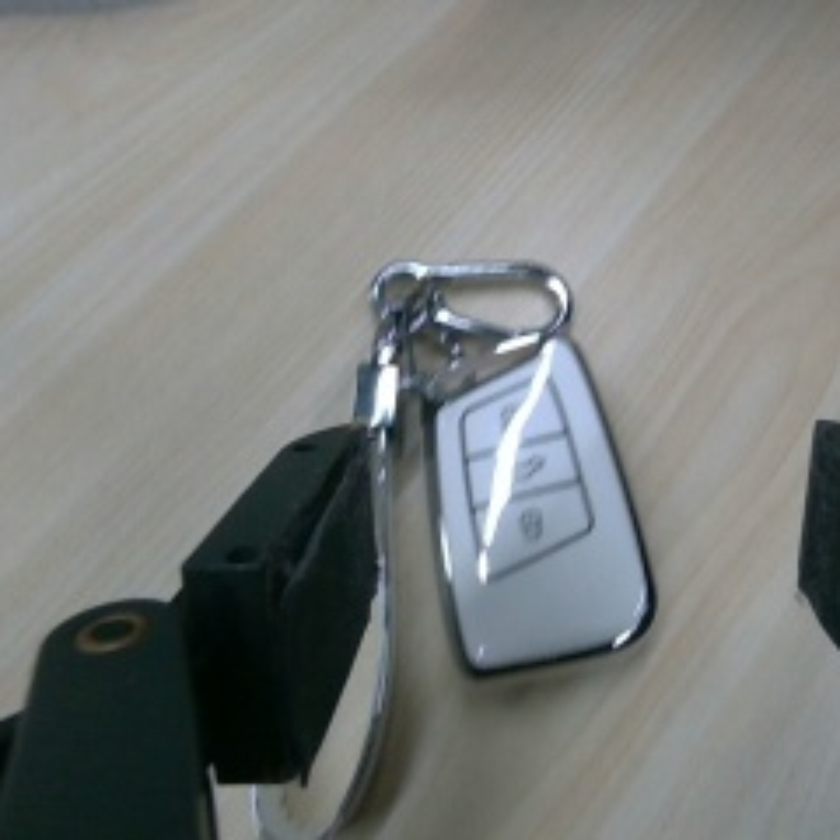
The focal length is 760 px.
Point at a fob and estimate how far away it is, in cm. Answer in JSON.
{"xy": [551, 593], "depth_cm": 14.0}
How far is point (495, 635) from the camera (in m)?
0.139
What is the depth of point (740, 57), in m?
0.215
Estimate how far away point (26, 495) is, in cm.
15.6
